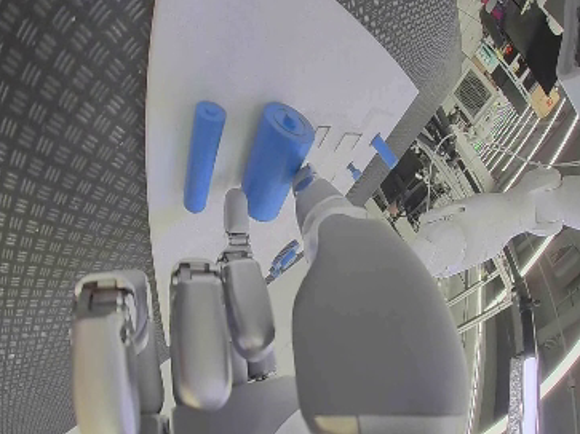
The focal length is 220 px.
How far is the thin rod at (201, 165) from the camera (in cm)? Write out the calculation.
Actual size ≈ 4.9 cm
Edge pixels: (195, 213), (211, 102)
Size in pixels = √((211 − 195)² + (213 − 102)²) = 112 px
Depth = focal length × actual size / size in pixels = 220 × 4.9 / 112 = 9.6 cm
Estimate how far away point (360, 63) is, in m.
0.141
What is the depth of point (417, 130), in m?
0.494
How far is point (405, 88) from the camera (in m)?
0.230
